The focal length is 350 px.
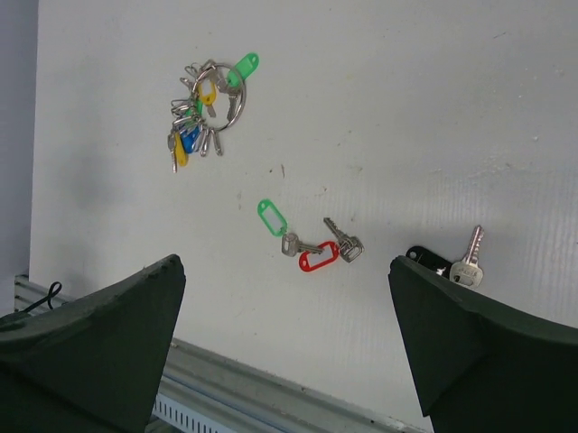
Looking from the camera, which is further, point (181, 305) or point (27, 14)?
point (27, 14)

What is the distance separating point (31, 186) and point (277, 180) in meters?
0.66

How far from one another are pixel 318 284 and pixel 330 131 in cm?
16.0

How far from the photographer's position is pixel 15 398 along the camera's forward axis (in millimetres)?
60

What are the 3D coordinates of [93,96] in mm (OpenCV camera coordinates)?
(-335, -208, 592)

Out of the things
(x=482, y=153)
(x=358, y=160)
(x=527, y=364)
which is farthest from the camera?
(x=358, y=160)

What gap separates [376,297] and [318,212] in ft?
0.34

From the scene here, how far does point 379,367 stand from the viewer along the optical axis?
33.5cm

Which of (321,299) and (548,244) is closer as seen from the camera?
(548,244)

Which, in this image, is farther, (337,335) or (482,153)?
(337,335)

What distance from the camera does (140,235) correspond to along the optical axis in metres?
0.53

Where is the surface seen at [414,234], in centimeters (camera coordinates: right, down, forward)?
(11.2, 1.4, 31.8)

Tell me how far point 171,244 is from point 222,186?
123 millimetres

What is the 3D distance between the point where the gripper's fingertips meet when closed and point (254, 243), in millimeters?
267

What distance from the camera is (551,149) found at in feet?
0.87

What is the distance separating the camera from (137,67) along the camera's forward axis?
0.53m

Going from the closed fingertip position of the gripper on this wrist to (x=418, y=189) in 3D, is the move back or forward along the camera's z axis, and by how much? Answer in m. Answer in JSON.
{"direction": "forward", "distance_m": 0.166}

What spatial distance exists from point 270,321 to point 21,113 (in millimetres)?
722

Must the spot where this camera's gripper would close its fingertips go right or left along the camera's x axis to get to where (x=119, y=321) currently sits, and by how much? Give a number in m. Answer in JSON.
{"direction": "left", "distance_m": 0.043}

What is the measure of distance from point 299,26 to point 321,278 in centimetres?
27.3

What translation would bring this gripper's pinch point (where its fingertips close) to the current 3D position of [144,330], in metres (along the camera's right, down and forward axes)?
(-0.043, 0.017, -0.042)

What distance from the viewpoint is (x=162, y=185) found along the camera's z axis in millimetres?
499

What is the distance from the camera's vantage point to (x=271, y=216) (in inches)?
15.75

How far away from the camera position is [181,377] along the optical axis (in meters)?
0.48

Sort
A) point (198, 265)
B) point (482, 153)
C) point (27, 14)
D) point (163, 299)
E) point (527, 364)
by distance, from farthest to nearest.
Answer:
point (27, 14) → point (198, 265) → point (482, 153) → point (163, 299) → point (527, 364)

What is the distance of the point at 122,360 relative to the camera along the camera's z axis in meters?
0.09

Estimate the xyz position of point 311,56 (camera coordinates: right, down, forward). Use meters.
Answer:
(0.022, -0.173, 0.373)
